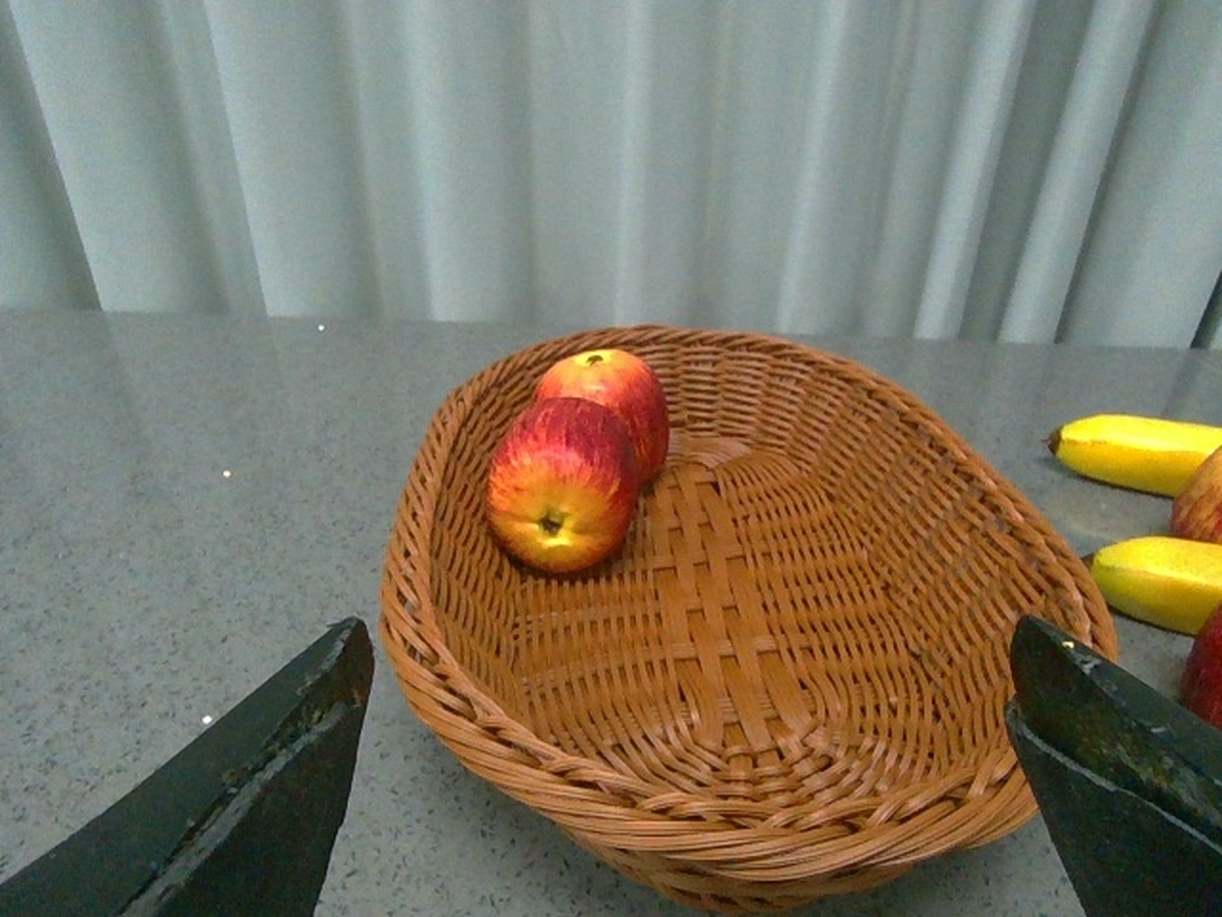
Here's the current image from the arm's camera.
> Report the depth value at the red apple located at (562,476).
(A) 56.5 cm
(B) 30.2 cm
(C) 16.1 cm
(B)
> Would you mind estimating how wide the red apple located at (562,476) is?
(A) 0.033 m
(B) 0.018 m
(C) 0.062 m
(C)
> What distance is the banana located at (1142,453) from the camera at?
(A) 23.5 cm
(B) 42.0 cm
(B)
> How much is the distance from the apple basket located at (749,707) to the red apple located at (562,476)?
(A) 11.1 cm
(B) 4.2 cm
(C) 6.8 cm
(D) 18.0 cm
(A)
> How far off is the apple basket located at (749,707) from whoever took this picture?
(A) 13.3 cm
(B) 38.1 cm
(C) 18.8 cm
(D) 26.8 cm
(D)
